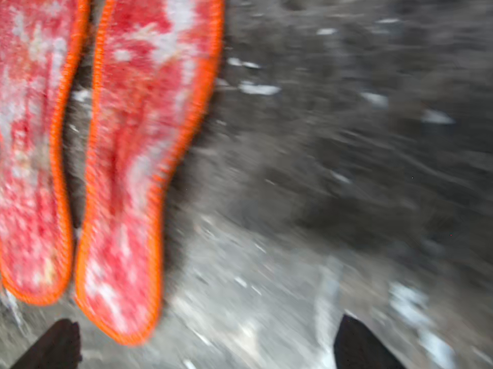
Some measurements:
[INFO] the insole at (160, 31) left-right relation to gripper: left
[INFO] camera depth of the insole at (160, 31): 19.7 cm
[INFO] up-down alignment to the insole at (160, 31), tool frame: up 5.1 cm
